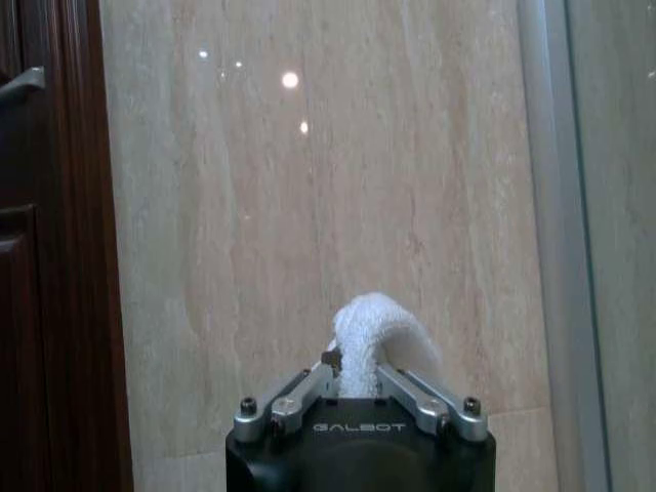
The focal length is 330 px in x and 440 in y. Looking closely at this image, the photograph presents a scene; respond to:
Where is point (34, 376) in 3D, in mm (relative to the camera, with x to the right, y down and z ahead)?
(-438, 141, 485)

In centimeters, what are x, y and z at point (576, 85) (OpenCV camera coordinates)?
(24.8, -12.4, 34.2)

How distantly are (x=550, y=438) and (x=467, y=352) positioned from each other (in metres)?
0.116

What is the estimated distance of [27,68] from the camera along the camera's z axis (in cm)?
49.4

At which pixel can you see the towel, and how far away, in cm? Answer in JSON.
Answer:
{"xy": [361, 338], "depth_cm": 17.2}

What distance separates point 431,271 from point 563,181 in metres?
0.149

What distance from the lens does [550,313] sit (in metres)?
0.361

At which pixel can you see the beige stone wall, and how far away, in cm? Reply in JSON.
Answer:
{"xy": [339, 185], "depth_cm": 38.4}

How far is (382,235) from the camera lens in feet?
1.252

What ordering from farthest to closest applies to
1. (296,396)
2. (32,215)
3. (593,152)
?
(32,215), (593,152), (296,396)

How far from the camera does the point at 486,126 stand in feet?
1.256

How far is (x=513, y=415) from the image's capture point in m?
0.374

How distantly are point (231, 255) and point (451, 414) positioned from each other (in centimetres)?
30.4

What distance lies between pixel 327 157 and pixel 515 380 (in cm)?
28.4

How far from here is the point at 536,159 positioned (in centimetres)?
37.1

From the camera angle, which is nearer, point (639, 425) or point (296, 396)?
point (296, 396)

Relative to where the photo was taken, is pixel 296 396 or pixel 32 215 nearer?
pixel 296 396

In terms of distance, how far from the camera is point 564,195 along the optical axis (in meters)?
0.345

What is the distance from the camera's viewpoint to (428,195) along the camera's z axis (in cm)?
38.2
